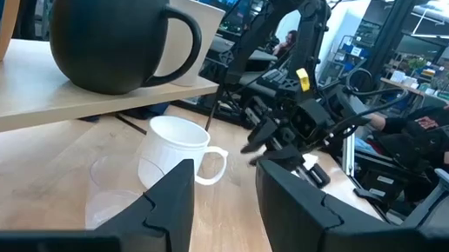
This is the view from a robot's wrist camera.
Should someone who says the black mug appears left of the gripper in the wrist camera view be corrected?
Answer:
No.
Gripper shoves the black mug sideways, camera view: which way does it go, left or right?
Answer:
Left.
